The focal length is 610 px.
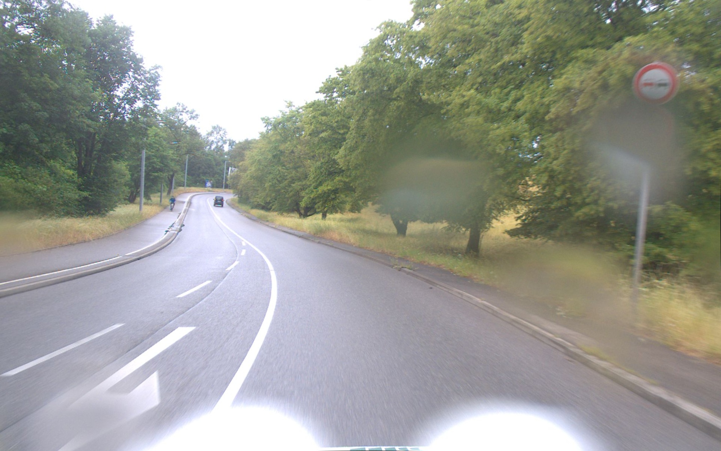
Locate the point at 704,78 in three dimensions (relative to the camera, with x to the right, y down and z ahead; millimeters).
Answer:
(6129, -2472, 10988)

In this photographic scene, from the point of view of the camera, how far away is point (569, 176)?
1280 centimetres

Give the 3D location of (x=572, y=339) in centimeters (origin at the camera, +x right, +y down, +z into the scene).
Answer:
(257, 140, 757)

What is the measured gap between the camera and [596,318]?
30.7ft

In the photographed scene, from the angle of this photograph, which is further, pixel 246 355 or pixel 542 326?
pixel 542 326

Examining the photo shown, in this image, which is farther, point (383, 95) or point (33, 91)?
point (33, 91)

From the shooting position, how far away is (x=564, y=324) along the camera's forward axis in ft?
28.6

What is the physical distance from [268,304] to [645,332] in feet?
20.6

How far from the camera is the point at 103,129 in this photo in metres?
42.8

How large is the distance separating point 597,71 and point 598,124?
4.08 ft

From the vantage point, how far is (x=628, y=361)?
6419 mm

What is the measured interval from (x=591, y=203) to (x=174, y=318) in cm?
867

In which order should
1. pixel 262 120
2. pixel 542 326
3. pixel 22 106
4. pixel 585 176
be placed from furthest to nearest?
pixel 262 120
pixel 22 106
pixel 585 176
pixel 542 326

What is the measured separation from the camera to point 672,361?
6.42 metres

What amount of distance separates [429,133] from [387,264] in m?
5.35

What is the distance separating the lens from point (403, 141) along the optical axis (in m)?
24.6

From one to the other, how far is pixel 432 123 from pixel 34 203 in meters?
21.1

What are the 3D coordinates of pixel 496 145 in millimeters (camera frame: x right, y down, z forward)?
(2952, -1650, 13770)

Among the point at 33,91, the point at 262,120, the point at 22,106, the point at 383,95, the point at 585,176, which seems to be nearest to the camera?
the point at 585,176

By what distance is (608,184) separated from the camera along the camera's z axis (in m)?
12.0

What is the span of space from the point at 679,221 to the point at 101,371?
10.7 meters

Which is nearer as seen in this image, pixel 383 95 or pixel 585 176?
pixel 585 176

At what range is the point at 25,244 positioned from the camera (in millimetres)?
19065
